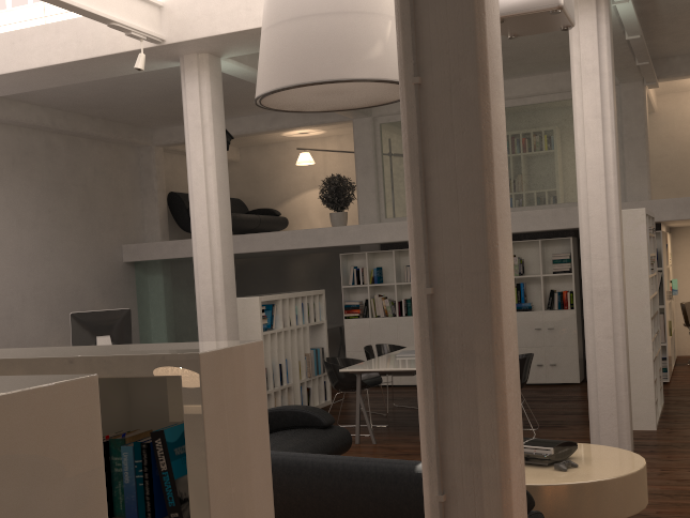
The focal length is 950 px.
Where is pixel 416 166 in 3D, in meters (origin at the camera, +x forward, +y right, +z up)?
(4.37, 0.32, 0.42)

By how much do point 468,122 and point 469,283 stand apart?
2.34 feet

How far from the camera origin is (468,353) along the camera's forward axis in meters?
4.29

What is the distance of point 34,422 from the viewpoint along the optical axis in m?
2.55

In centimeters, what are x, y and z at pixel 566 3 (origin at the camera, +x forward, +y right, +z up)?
(732, 165, 190)

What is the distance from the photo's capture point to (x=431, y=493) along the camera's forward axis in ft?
14.3

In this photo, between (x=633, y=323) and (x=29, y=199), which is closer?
(x=633, y=323)

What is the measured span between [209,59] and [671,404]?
26.1 ft

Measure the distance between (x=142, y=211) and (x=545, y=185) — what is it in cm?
816

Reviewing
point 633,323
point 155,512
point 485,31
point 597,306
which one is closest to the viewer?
point 155,512

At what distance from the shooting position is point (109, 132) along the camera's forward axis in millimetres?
18072

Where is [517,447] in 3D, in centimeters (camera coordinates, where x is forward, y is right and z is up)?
(442, 80, -88)

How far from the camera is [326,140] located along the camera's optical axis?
73.6 ft

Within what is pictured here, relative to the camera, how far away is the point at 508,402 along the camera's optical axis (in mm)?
4299

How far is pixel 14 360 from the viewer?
12.2 feet

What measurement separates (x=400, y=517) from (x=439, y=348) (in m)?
1.19

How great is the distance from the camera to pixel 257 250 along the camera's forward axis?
17.7 metres

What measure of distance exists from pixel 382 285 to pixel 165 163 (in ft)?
20.3

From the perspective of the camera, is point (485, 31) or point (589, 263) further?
point (589, 263)

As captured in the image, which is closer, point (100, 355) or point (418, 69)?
point (100, 355)

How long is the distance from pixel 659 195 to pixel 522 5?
13.6 m

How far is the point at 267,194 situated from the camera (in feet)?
75.4

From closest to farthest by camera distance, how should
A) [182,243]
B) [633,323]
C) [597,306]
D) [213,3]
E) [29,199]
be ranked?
[597,306]
[213,3]
[633,323]
[29,199]
[182,243]
